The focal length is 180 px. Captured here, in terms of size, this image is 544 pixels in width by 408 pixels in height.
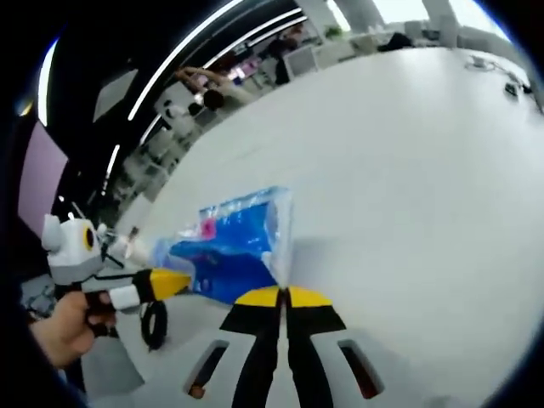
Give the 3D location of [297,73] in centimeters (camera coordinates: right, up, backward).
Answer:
(18.7, 149.2, -159.7)

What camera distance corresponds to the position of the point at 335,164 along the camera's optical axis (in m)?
0.234

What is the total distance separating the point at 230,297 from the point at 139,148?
18.077ft

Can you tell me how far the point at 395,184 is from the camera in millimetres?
165

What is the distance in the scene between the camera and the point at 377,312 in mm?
109

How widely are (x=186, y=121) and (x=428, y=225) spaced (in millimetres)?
3685

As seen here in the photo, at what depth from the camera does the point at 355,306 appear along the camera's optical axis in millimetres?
122

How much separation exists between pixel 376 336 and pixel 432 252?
0.081 m

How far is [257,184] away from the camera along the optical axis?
11.99 inches

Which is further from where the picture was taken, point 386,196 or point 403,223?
point 386,196

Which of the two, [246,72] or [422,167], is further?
[246,72]

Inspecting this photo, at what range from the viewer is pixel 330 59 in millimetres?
2117

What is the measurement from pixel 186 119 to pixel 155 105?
1873 mm

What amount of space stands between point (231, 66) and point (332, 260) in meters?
3.422

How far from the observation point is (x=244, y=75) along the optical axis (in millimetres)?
2494

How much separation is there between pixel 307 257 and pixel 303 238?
0.91 inches

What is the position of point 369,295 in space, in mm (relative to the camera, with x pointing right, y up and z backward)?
(71, -71, -121)

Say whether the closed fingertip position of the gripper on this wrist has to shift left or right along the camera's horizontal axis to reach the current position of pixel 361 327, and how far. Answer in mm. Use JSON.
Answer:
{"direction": "right", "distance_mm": 52}

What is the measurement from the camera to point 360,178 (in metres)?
0.196

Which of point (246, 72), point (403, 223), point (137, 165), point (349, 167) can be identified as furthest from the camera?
point (137, 165)

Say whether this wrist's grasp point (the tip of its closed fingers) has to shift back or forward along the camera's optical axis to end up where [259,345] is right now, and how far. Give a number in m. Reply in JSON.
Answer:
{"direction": "back", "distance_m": 0.073}

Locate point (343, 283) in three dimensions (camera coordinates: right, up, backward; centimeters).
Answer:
(5.4, -6.6, -14.0)

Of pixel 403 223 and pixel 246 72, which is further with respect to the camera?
pixel 246 72

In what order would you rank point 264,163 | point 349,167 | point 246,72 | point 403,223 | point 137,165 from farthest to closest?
point 137,165
point 246,72
point 264,163
point 349,167
point 403,223

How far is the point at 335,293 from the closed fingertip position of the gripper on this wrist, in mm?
41

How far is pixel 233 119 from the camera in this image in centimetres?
81.6

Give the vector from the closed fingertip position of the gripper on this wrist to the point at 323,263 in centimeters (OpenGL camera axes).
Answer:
(2.9, 0.3, -3.4)
